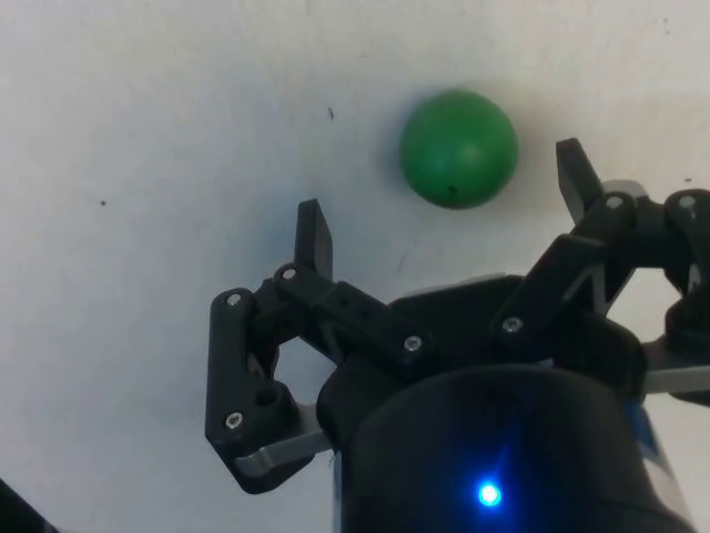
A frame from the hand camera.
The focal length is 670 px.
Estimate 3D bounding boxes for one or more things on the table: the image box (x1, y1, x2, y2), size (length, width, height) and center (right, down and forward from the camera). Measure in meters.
- green ball: [400, 90, 518, 209], [0.040, 0.033, 0.042], [0.037, -0.048, 0.253] m

